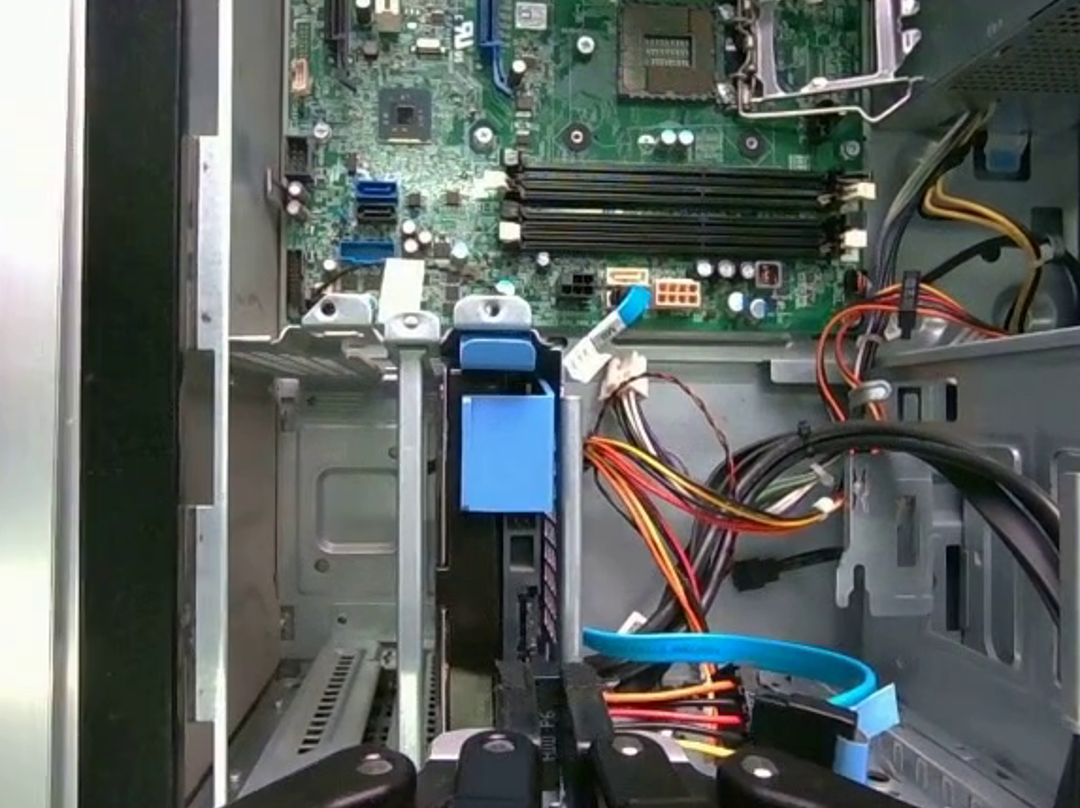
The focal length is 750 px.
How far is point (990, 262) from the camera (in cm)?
33.4
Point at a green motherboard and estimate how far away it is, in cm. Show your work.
Position in the image: (489, 96)
Edge pixels: (287, 136), (860, 140)
Span in pixels = √((860 − 287)² + (140 − 136)²) = 573 px
Real span ≈ 24.3 cm
Depth = focal length × real span ÷ span in pixels = 750 × 24.3 ÷ 573 = 31.8 cm
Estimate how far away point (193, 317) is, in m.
0.155
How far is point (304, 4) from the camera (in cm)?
30.9
